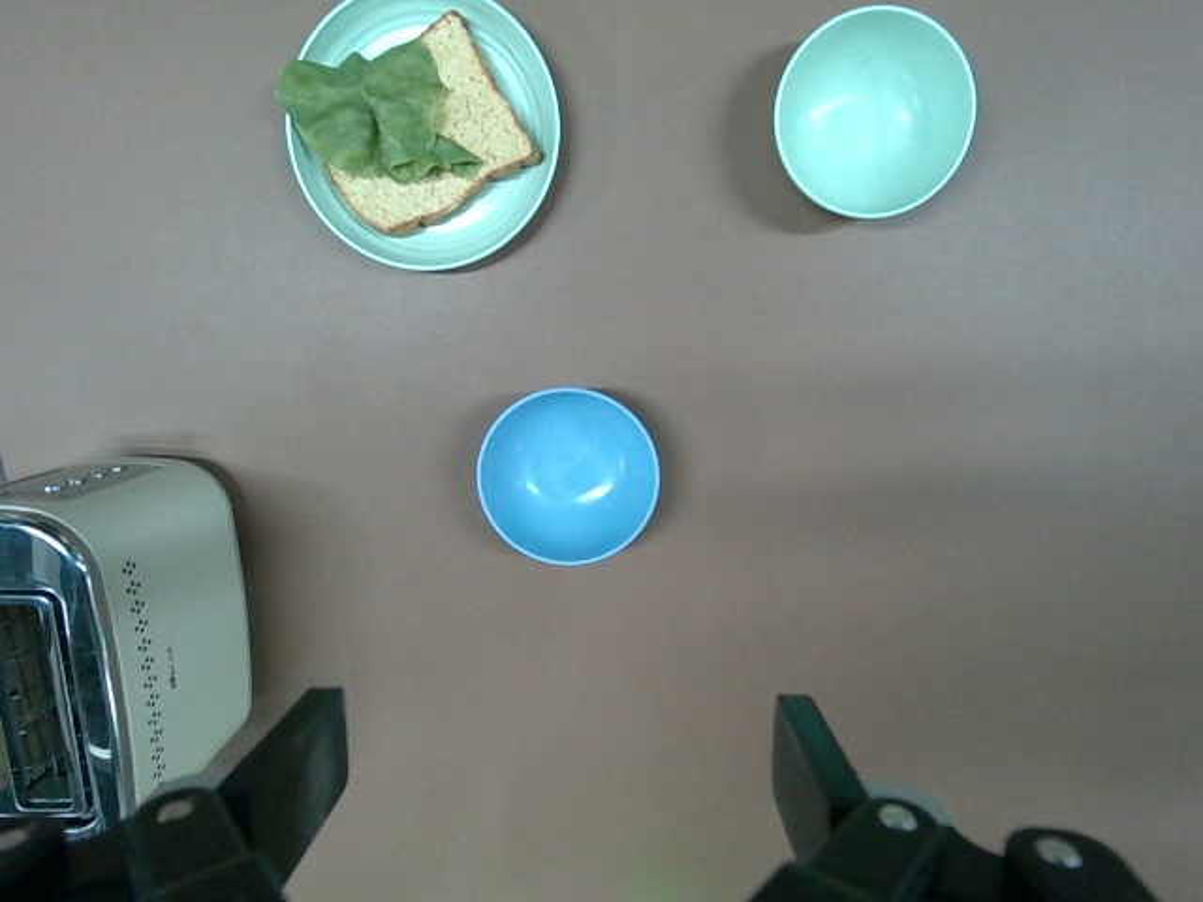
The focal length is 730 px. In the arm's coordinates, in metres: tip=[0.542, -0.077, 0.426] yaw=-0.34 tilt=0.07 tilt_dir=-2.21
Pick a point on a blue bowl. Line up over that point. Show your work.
Blue bowl: at (566, 465)
Spot straight below the gripper: (605, 456)
Offset right in the image ~ -0.032 m
Offset up in the image ~ -0.007 m
Image right, in the arm's axes = (cos(yaw), sin(yaw)) = (cos(-0.34), sin(-0.34)) = (0.943, -0.333)
Image up, in the arm's axes = (-sin(yaw), cos(yaw)) = (0.333, 0.943)
Move = offset right * image right + offset up * image up = -0.032 * (0.943, -0.333) + (-0.007) * (0.333, 0.943) = (-0.033, 0.004) m
Target = tip + move = (0.542, -0.077) + (-0.033, 0.004) = (0.509, -0.073) m
Distance to move = sqrt((-0.033)**2 + 0.004**2) = 0.033 m
Lined up to begin with (within 0.02 m)? 0.033 >= 0.02, so no
